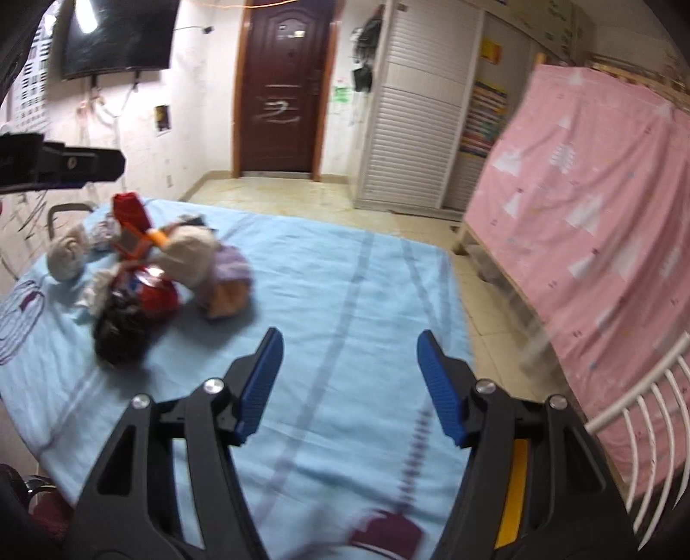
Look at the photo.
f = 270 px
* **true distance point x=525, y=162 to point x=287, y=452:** 1621 mm
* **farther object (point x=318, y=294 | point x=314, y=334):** point x=318, y=294
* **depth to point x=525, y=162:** 1162 mm
